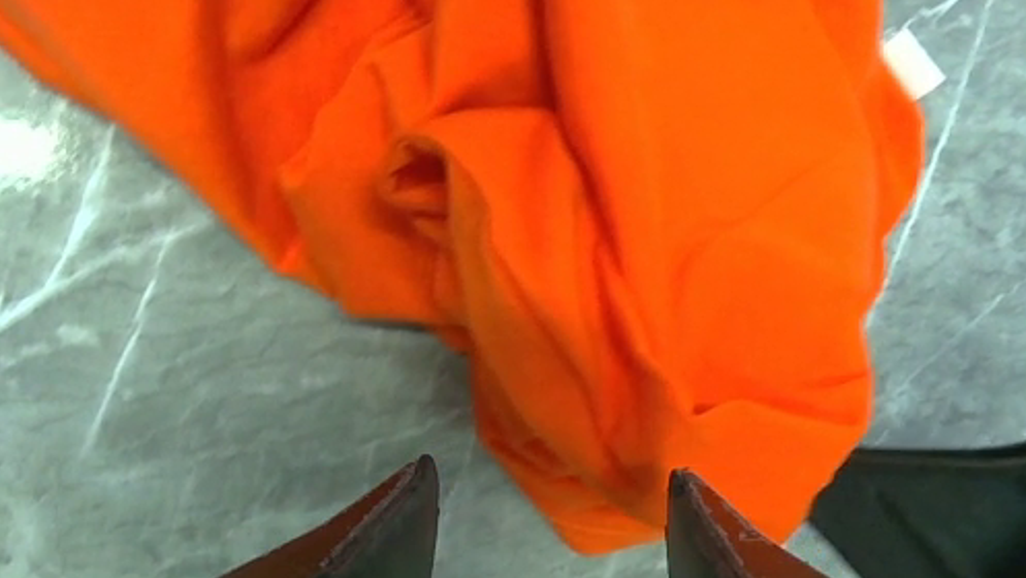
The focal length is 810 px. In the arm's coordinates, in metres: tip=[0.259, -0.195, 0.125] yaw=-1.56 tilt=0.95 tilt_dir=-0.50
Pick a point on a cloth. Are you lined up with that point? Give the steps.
Cloth: pixel (593, 135)
Spot straight below the gripper: (355, 418)
Offset right in the picture: about 0.021 m
Offset up in the picture: about 0.070 m
Picture right, in the arm's axes = (cos(yaw), sin(yaw)) = (cos(-1.56), sin(-1.56)) = (0.011, -1.000)
Picture up, in the arm's axes = (-sin(yaw), cos(yaw)) = (1.000, 0.011)
Move = offset right * picture right + offset up * picture up = 0.021 * (0.011, -1.000) + 0.070 * (1.000, 0.011) = (0.070, -0.020) m
Goal = tip + move = (0.259, -0.195) + (0.070, -0.020) = (0.329, -0.215) m
Length of the move = sqrt(0.070^2 + (-0.020)^2) = 0.073 m
Lined up (within 0.02 m)? 0.073 >= 0.02, so no
